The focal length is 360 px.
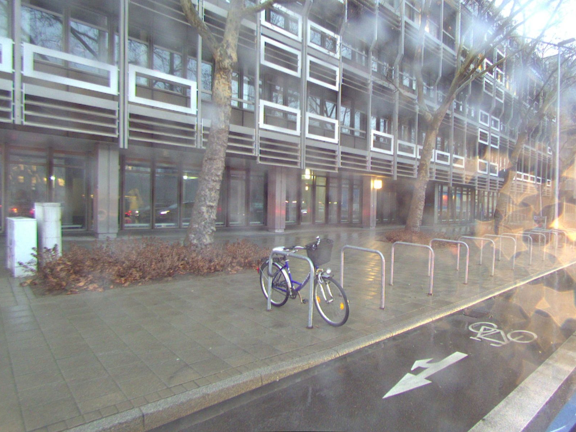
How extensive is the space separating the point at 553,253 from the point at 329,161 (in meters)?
10.4

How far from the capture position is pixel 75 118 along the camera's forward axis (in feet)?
33.9

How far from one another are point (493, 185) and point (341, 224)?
17.1 metres

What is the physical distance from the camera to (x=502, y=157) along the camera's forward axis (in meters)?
32.1

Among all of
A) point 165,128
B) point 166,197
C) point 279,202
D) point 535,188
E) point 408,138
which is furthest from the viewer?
point 535,188

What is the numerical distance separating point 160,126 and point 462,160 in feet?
82.4

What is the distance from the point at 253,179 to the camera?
1943 centimetres

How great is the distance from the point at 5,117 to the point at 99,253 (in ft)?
20.4

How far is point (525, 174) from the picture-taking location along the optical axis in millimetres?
36879

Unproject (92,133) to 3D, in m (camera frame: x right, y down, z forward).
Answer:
(-5.63, -2.31, 10.56)

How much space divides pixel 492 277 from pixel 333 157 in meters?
10.6

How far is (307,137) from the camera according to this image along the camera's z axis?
57.7 ft

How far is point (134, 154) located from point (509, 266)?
47.2 ft

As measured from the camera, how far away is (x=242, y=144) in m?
13.8

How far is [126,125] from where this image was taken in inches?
437

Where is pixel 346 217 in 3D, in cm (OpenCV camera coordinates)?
(469, 13, 2849)

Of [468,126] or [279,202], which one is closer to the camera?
[279,202]

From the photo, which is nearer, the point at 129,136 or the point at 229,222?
the point at 129,136

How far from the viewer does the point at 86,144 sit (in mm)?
12723

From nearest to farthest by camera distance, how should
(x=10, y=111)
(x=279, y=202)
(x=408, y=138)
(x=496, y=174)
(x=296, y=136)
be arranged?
(x=10, y=111), (x=296, y=136), (x=279, y=202), (x=408, y=138), (x=496, y=174)

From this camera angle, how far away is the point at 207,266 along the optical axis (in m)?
7.15

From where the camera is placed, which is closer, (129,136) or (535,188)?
(129,136)

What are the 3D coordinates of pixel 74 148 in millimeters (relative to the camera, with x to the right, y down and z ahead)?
(-8077, -2468, 13914)
